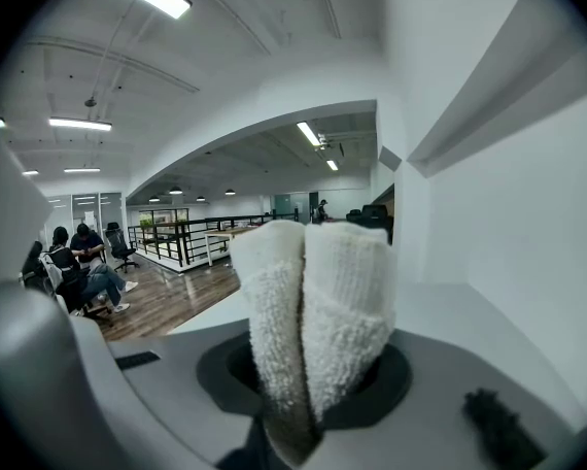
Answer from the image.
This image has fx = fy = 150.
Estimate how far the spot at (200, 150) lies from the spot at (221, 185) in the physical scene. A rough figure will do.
Around 3.0 m
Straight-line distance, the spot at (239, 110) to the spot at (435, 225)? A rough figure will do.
Around 2.5 m
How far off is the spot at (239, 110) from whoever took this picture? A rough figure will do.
Around 1.7 m
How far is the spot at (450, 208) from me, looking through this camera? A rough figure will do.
Around 0.6 m
